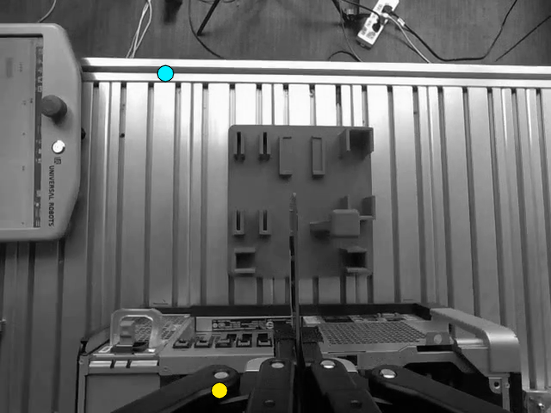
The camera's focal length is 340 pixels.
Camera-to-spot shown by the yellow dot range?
around 10.1 cm
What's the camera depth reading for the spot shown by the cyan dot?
around 50.9 cm
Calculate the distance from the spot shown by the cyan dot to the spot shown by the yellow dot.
around 50.6 cm
